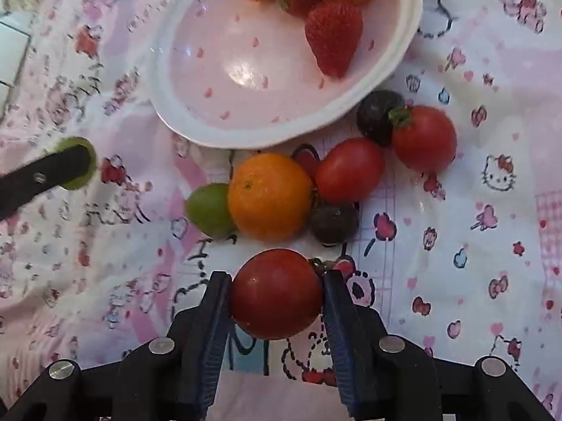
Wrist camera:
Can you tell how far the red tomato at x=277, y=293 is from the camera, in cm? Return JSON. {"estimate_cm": 10.9}
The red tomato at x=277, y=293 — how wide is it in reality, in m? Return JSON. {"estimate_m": 0.033}
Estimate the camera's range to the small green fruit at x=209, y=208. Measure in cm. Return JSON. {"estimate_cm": 18.5}
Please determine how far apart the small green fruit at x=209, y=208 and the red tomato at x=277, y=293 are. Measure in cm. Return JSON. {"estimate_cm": 8.8}
